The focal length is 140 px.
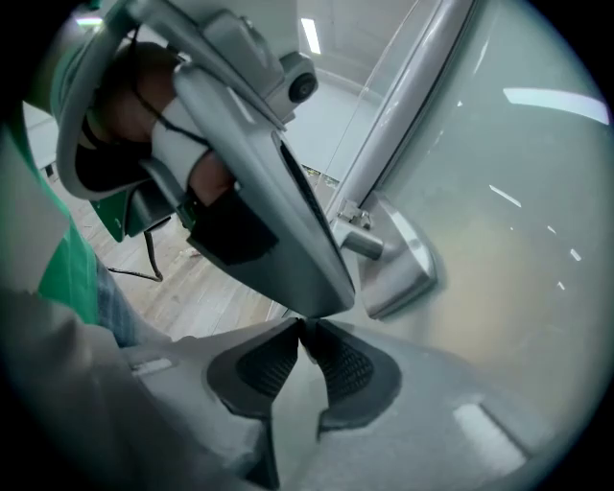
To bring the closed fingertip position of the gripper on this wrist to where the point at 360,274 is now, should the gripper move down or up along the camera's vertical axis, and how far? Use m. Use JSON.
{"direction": "up", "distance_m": 0.022}

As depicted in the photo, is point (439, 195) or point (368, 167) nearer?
point (439, 195)

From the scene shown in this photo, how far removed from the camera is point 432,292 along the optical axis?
73 mm

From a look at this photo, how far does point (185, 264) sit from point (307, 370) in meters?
1.273

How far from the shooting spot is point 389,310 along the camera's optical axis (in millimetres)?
101

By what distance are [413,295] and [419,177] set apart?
0.381 feet

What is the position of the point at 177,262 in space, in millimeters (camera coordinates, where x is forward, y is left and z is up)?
(950, 1060, -129)

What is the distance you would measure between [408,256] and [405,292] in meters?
0.026

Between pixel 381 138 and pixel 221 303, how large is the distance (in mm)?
1169

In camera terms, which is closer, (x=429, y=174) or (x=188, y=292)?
(x=429, y=174)

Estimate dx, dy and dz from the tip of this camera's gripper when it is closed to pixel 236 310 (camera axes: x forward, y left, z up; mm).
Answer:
(814, 501, -397)

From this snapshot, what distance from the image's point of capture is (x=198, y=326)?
729mm

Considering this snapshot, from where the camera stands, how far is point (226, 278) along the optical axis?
1.055 meters

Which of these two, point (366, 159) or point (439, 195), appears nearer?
point (439, 195)

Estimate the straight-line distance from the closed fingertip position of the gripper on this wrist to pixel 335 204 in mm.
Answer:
201

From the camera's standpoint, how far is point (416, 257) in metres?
0.089

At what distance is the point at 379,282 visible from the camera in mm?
117

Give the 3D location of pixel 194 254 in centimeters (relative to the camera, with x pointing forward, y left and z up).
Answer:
(104.6, 96.3, -6.9)

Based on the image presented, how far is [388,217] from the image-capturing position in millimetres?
140

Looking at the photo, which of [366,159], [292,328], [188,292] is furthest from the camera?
[188,292]

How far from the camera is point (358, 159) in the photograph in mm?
203

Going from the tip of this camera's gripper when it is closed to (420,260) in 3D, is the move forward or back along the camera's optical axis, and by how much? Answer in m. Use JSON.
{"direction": "back", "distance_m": 0.020}

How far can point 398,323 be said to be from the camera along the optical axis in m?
0.090

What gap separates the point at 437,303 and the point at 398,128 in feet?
0.702

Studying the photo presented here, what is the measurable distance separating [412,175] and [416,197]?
0.119ft

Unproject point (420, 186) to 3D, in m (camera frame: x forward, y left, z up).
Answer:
(0.115, -0.108, 0.058)

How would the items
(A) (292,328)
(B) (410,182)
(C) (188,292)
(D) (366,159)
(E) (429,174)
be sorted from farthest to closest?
(C) (188,292), (D) (366,159), (B) (410,182), (E) (429,174), (A) (292,328)
